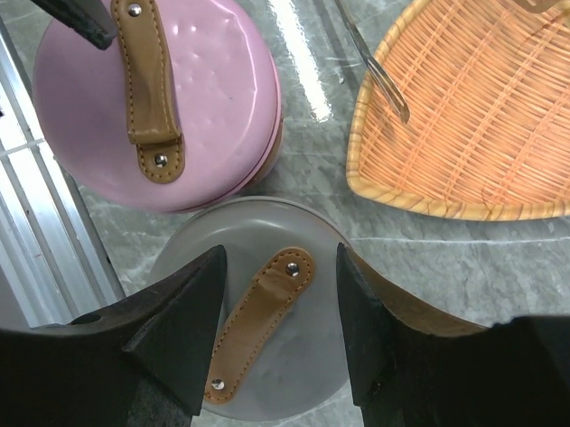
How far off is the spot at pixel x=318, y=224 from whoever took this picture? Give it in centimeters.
15.9 cm

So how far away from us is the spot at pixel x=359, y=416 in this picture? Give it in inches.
3.8 in

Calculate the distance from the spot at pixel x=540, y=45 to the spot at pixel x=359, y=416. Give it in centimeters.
32.4 cm

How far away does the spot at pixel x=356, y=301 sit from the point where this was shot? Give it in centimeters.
9.9 cm

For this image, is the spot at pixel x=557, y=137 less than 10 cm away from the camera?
Nope

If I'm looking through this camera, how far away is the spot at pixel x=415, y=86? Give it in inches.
11.6 in

